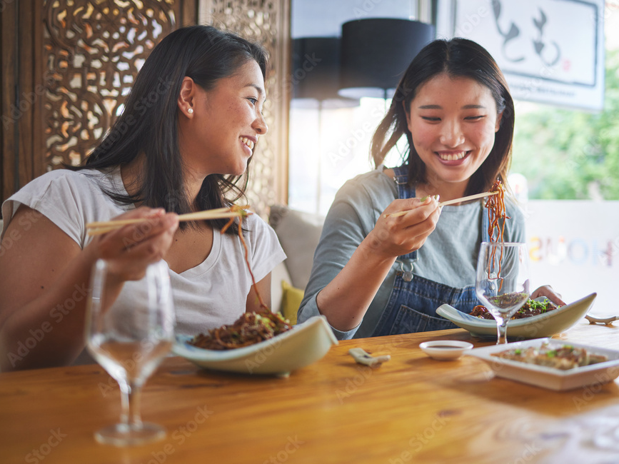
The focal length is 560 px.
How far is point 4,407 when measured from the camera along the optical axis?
0.80 m

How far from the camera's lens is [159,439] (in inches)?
26.7

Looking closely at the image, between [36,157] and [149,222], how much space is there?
244cm

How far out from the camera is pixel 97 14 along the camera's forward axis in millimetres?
3096

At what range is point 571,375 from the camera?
0.89 meters

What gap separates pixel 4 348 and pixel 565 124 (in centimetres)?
1708

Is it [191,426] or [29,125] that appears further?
[29,125]

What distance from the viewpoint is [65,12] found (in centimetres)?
302

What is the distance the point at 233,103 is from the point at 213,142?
0.40 feet

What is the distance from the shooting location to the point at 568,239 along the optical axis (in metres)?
4.59

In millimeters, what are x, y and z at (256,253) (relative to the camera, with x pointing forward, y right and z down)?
(1776, -166, 69)

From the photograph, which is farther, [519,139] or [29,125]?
[519,139]

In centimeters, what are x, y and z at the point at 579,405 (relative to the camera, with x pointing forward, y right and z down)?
(84, 41, 26)

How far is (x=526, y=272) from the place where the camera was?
1.13 meters

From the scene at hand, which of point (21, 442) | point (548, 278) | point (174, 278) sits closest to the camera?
point (21, 442)

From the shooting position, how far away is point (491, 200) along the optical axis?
1.77 meters

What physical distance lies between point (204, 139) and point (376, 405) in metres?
1.01

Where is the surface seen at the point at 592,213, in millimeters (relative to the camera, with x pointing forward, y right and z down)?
(4471, 2273, -152)

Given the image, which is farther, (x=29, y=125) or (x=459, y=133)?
(x=29, y=125)

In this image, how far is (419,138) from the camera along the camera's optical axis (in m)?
1.94

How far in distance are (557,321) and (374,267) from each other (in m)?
0.46

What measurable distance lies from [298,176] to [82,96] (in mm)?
1549

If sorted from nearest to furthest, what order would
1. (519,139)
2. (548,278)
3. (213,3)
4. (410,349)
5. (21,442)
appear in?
(21,442) → (410,349) → (213,3) → (548,278) → (519,139)
